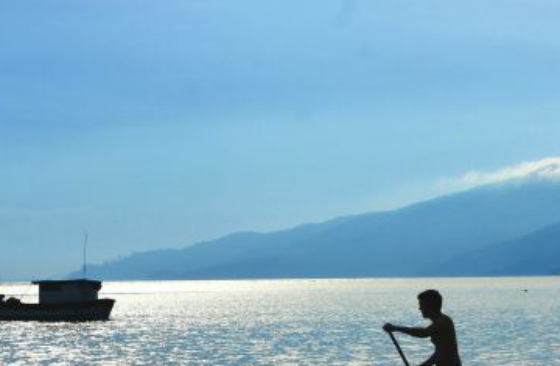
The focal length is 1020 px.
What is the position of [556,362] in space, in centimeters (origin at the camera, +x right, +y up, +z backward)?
(1293, -837, -4714)

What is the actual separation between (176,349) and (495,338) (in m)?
21.1

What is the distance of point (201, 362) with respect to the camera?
53189mm

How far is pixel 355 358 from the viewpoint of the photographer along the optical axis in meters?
52.1

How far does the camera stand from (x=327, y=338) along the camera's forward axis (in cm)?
7225

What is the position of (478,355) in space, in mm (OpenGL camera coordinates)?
(10238, -8912, -52113)

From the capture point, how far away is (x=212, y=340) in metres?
75.7

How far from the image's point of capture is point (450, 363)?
17236mm

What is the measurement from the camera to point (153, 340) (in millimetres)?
77370

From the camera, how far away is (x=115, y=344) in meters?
71.6

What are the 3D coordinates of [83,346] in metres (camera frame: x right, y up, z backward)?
(-13.47, -11.20, -69.95)

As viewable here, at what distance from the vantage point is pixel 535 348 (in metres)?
57.4

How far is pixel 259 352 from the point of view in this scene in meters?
60.1
